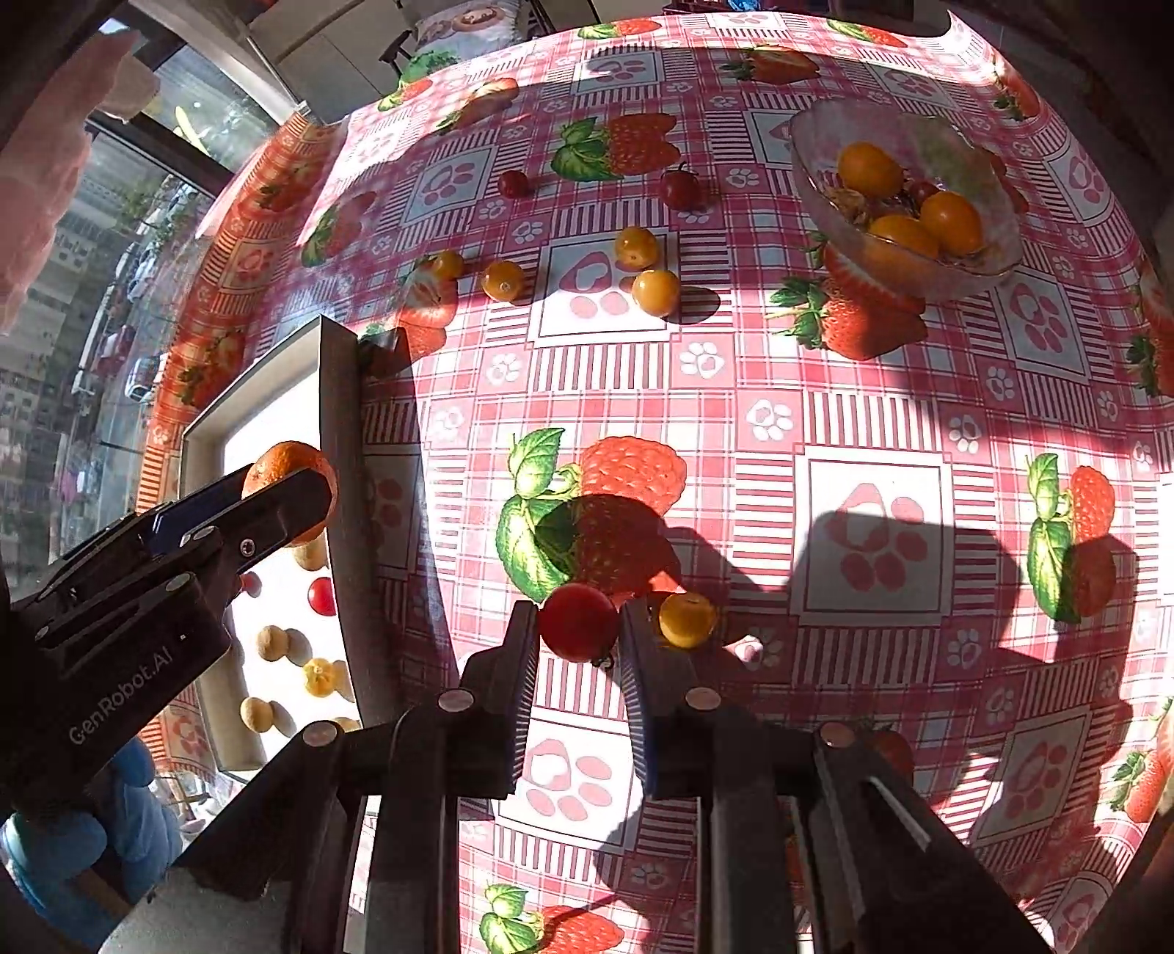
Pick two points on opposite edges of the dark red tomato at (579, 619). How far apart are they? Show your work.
Real size ≈ 2.1 cm
Edge pixels: (560, 656), (596, 589)
Size in pixels = √((596 - 560)² + (656 - 589)²) = 76 px
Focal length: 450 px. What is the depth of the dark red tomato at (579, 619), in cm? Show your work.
Distance = focal length × real size / size in pixels = 450 × 2.1 / 76 = 12.4 cm
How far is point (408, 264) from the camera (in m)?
0.263
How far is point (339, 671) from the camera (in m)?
0.227
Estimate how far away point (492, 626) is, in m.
0.204
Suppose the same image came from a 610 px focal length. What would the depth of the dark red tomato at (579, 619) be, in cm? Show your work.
Distance = focal length × real size / size in pixels = 610 × 2.1 / 76 = 16.9 cm
